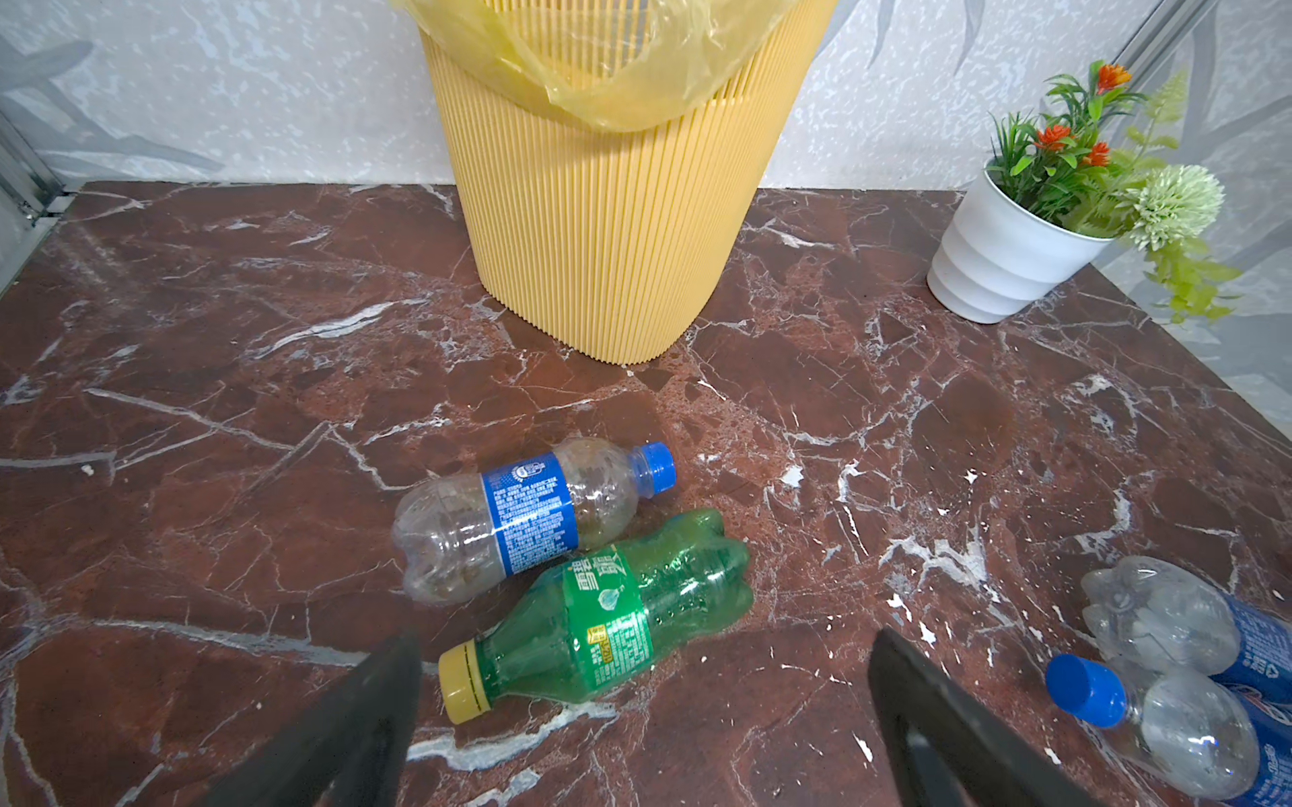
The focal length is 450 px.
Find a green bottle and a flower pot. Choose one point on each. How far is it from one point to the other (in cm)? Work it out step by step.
Green bottle: at (612, 609), depth ~ 21.3 cm
Flower pot: at (1007, 256), depth ~ 42.0 cm
Difference across the image ~ 41.4 cm
Depth difference = 42.0 - 21.3 = 20.7 cm
Straight-line distance = sqrt(difference across the image**2 + depth difference**2) = sqrt(41.4**2 + 20.7**2) = 46.3 cm
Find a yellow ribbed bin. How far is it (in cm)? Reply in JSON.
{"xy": [603, 220], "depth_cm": 26.9}
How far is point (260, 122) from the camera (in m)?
0.43
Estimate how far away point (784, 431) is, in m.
0.37
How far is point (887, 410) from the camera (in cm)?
39.7
